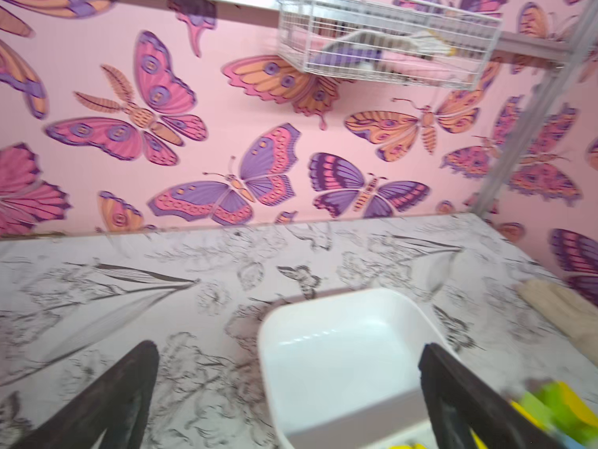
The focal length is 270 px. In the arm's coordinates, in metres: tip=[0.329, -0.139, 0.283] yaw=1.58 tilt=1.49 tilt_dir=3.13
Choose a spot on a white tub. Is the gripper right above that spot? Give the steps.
White tub: at (338, 364)
Spot straight below the gripper: below the picture
Gap right in the picture: about 0.109 m
Gap up in the picture: about 0.154 m
Picture right, in the arm's axes = (cos(yaw), sin(yaw)) = (cos(1.58), sin(1.58)) = (-0.009, 1.000)
Picture up, in the arm's axes = (-sin(yaw), cos(yaw)) = (-1.000, -0.009)
Move = gap right * picture right + gap up * picture up = 0.109 * (-0.009, 1.000) + 0.154 * (-1.000, -0.009) = (-0.155, 0.108) m
Goal = tip + move = (0.329, -0.139) + (-0.155, 0.108) = (0.174, -0.031) m
Distance to move = sqrt((-0.155)^2 + 0.108^2) = 0.189 m
Lined up (within 0.02 m)? 0.189 >= 0.02, so no
